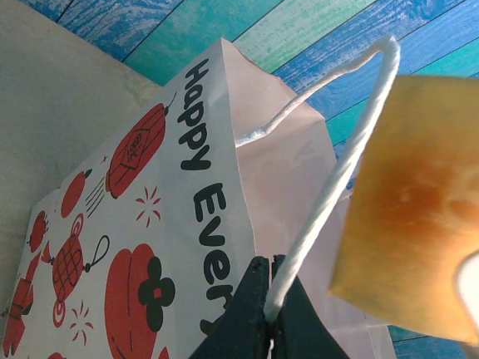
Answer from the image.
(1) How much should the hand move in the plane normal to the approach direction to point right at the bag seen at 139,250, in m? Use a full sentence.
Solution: Aligning the claw with the bag seen at 139,250 in the tool frame takes 0.065 metres left and 0.041 metres down.
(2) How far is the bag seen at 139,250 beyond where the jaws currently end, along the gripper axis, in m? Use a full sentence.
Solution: In the gripper's forward direction, the gap from the tips to the bag seen at 139,250 measures 0.053 metres.
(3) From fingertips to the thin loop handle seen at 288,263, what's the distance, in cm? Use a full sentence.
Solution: The distance from the fingertips to the thin loop handle seen at 288,263 is 2.4 centimetres.
